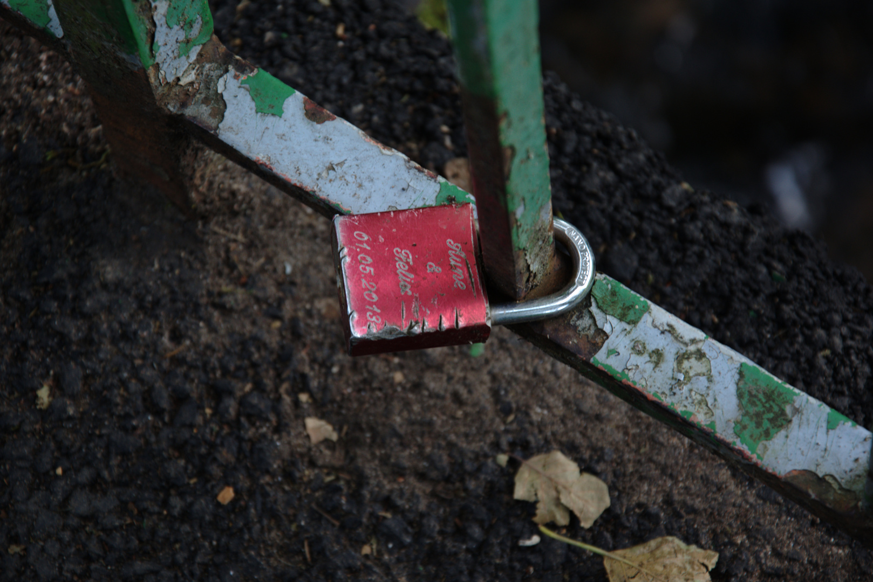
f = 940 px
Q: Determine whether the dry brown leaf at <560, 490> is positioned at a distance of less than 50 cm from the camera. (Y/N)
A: Y
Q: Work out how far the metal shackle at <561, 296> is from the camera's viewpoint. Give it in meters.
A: 0.252 m
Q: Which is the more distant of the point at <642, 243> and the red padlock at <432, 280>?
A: the point at <642, 243>
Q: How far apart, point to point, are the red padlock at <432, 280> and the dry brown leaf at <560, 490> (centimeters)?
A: 12.4 cm
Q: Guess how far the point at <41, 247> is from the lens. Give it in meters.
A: 0.360 m
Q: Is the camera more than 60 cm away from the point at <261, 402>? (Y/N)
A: N
